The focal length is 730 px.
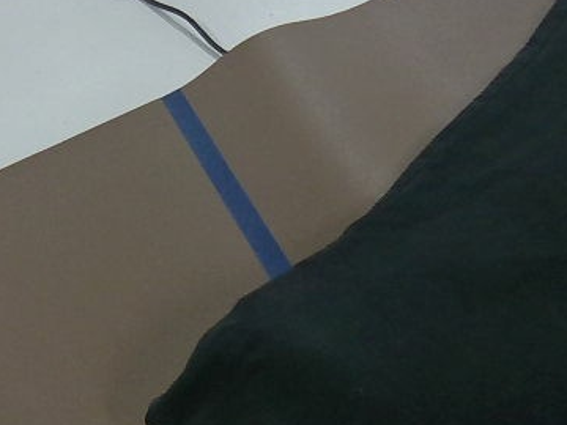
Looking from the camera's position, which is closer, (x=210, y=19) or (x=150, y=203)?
(x=150, y=203)

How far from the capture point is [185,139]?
0.335m

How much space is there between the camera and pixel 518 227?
29.2cm

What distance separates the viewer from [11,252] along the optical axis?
0.310 m

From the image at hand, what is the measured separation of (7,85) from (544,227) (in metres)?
0.372

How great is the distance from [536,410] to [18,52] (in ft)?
1.385

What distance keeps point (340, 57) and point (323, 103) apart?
2.9 centimetres

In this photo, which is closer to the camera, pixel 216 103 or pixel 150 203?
pixel 150 203

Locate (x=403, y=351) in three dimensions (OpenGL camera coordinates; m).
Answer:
(0.043, -0.050, -0.262)

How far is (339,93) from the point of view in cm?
34.3

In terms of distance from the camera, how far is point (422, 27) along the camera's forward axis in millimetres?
363

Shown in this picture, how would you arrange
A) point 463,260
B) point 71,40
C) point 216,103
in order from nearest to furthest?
point 463,260 < point 216,103 < point 71,40

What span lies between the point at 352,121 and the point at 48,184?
0.461 ft

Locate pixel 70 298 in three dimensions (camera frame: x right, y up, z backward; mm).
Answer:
(-88, -35, -298)

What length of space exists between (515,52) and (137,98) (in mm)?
247

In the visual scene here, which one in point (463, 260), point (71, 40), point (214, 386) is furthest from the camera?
point (71, 40)

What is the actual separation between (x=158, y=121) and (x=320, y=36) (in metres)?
0.090

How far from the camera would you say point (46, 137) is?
47.5cm

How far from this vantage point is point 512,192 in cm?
30.2

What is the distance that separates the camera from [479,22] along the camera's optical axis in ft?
1.192

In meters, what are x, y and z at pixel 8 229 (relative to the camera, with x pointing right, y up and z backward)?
(-0.121, -0.007, -0.316)

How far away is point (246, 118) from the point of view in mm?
338

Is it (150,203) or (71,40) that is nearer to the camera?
(150,203)
